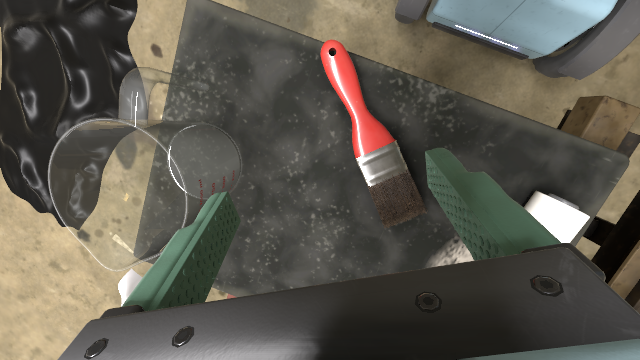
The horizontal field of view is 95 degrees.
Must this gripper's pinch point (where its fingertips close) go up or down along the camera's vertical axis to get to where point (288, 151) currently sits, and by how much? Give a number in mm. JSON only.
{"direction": "up", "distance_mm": 39}

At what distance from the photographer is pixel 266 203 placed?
1.246 ft

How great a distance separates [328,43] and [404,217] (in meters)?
0.214

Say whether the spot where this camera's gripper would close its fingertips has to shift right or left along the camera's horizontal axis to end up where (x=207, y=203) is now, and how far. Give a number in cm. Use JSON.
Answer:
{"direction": "left", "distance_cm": 5.9}

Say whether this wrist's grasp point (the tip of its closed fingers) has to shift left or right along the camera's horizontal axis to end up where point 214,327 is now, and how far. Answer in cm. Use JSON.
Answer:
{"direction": "left", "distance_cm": 2.6}

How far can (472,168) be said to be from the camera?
34.2cm

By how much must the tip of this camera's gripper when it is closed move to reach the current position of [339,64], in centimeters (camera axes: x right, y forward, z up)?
(1.8, 16.5, 12.9)

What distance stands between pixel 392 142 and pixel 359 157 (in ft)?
0.132

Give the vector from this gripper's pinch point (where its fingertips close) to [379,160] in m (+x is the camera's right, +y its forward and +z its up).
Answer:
(0.064, 0.183, 0.026)

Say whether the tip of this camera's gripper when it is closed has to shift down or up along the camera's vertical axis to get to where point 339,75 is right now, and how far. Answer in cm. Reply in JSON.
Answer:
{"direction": "up", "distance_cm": 11.8}

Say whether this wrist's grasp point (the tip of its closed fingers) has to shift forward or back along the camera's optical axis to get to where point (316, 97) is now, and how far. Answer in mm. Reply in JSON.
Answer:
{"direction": "forward", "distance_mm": 190}

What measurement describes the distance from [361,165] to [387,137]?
43mm

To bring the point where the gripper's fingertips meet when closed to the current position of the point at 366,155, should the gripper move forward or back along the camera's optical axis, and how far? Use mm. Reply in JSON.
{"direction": "forward", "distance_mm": 183}

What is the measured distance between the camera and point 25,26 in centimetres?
112.1

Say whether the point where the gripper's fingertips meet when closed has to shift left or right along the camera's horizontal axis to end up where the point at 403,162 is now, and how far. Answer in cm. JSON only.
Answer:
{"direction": "right", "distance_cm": 9.2}

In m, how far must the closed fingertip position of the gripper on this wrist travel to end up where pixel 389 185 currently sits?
0.203

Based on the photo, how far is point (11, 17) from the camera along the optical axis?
1.136m

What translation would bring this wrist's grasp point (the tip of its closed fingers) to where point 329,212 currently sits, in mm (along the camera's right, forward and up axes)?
(9, 221, -37)

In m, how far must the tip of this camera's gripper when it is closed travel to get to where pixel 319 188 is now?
0.215

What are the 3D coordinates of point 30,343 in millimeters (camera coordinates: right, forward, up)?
(-1517, 1543, -857)
